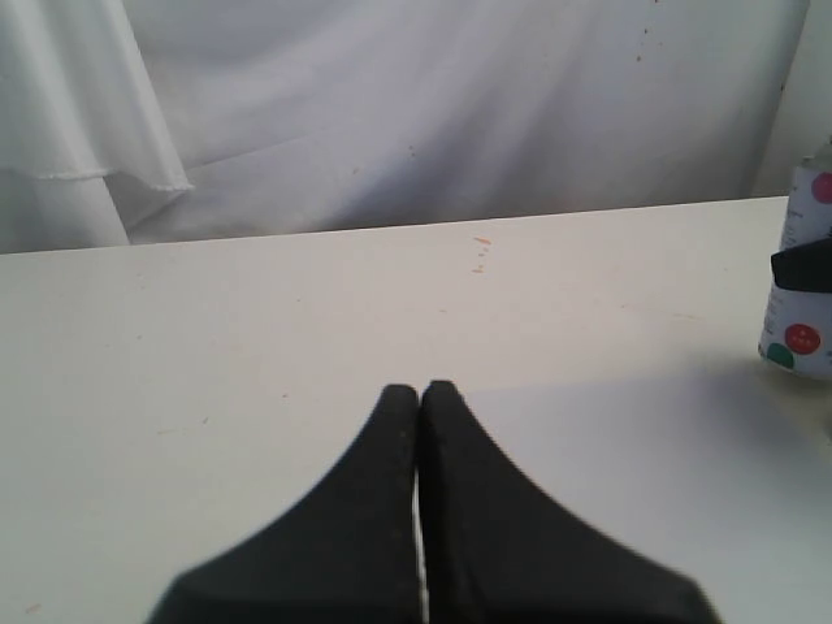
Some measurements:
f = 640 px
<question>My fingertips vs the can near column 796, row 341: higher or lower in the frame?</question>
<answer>lower</answer>
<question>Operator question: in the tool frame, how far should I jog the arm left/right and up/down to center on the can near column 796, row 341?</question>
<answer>22.2cm right and 9.3cm down</answer>
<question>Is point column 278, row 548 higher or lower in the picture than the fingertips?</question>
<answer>lower</answer>
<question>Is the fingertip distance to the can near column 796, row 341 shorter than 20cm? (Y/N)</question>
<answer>N</answer>
